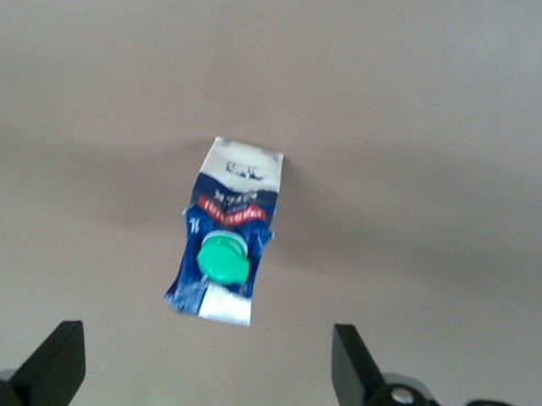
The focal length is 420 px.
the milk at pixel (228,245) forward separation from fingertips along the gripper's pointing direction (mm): 104
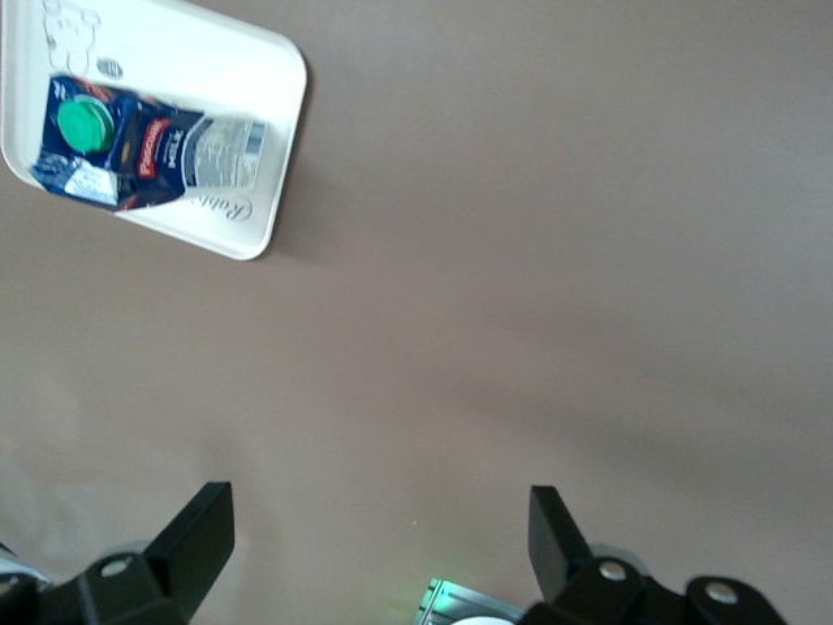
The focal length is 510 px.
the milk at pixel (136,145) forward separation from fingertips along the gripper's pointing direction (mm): 198
